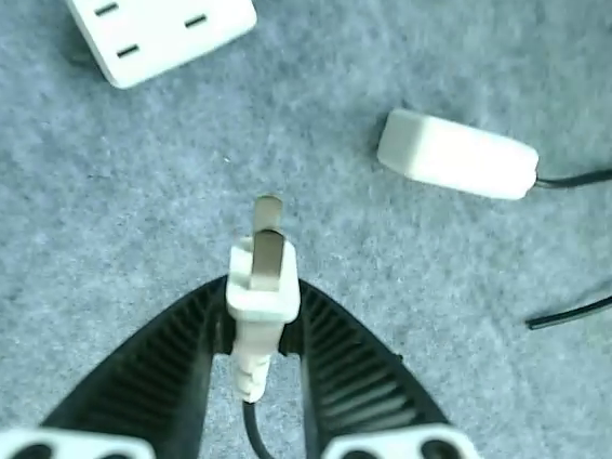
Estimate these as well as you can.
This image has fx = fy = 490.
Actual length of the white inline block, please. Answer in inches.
approximately 2.1 inches

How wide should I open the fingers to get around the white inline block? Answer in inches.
approximately 0.8 inches

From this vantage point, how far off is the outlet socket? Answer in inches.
approximately 5.3 inches

